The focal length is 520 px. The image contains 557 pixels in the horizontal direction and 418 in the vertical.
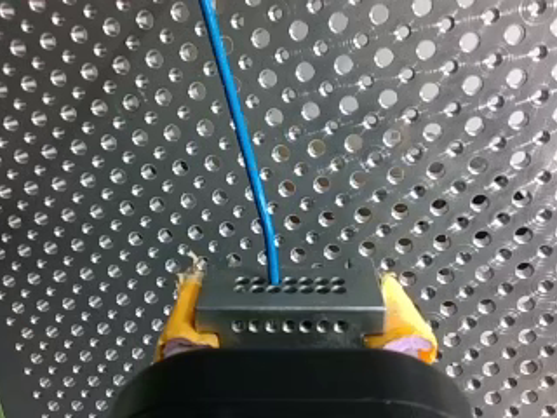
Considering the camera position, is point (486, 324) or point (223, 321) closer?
point (223, 321)

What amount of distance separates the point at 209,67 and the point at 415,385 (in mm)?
237

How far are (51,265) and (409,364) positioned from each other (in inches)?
12.20

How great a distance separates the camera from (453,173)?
27.2 cm

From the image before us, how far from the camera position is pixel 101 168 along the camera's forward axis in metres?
0.313

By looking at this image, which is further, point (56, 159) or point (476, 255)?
point (56, 159)

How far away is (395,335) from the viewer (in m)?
0.113

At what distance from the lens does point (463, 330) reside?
0.297 meters

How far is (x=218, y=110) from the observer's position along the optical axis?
0.290 m

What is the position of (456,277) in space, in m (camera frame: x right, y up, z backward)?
(0.098, -0.038, -0.288)

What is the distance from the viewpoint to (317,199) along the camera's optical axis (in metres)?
0.291

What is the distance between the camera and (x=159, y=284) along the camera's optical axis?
1.083 ft

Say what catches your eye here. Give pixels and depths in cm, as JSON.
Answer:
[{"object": "connector", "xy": [289, 305], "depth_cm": 11.2}]

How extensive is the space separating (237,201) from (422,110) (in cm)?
11.2

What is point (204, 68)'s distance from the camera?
0.927 ft

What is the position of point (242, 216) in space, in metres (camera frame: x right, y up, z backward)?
(-0.021, -0.005, -0.304)

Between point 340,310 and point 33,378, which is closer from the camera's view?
point 340,310
